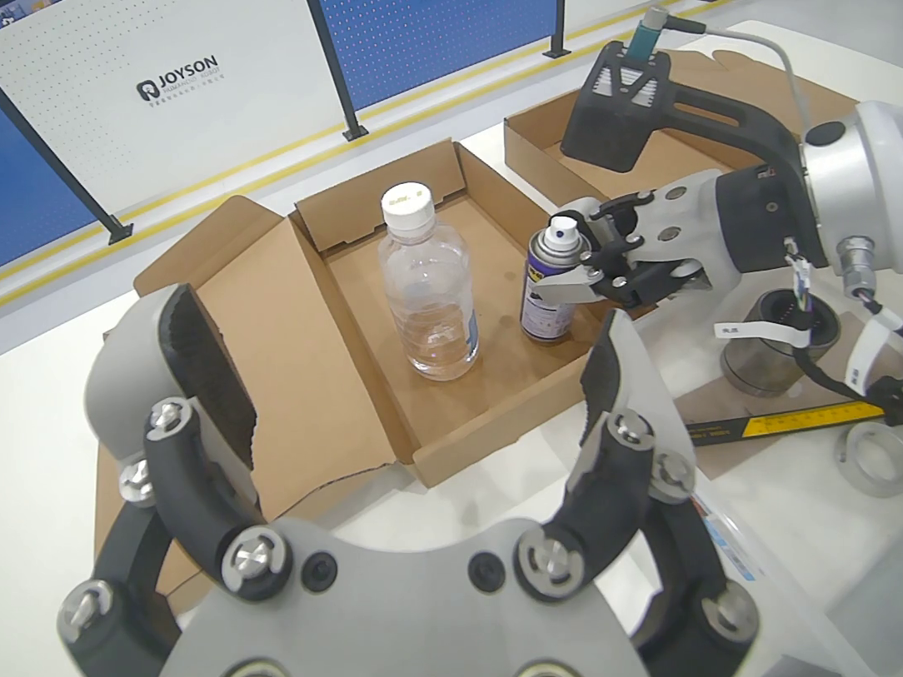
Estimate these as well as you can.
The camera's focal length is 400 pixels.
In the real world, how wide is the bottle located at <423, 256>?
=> approx. 0.058 m
